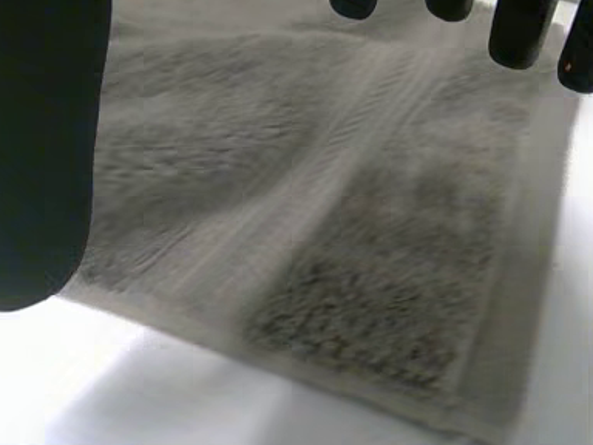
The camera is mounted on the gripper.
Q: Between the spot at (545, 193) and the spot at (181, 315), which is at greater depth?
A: The spot at (545, 193) is farther.
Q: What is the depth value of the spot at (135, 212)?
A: Its depth is about 28.3 cm.
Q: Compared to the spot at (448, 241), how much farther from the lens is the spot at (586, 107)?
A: by 10.0 cm
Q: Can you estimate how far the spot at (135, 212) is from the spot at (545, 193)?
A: They're about 20.6 cm apart.
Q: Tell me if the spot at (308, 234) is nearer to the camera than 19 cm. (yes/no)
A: No.
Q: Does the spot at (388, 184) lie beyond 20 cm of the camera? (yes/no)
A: Yes.
